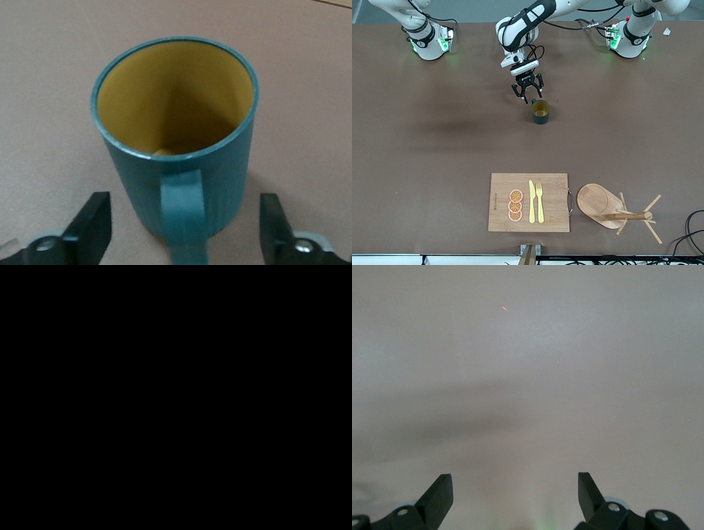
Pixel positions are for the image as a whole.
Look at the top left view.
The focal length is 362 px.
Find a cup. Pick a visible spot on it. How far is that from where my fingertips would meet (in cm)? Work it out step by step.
Where the fingertips would meet: at (184, 222), depth ≈ 16.4 cm
Cup: at (176, 128), depth ≈ 25.6 cm
Forward = object depth − fingertip depth = 25.6 − 16.4 = 9.2 cm
Right of the fingertips ≈ -1.1 cm
Down from the fingertips ≈ -3.2 cm
Straight-line distance = √(forward² + right² + down²) = √(9.2² + (-1.1)² + (-3.2)²) = 9.8 cm
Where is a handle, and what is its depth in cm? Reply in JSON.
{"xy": [185, 236], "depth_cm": 14.8}
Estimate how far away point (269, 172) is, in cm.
25.4
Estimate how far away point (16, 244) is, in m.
0.223
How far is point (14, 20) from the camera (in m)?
0.403
